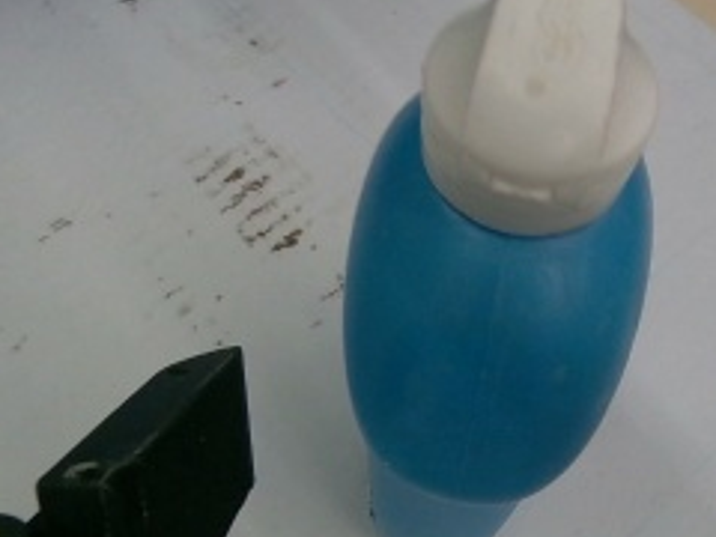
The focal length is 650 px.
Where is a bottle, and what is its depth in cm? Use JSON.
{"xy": [499, 243], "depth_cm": 9.5}
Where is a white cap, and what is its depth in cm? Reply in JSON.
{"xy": [541, 82], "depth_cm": 8.1}
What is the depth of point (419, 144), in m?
0.102
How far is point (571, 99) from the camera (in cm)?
8.1
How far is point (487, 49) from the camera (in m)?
0.082
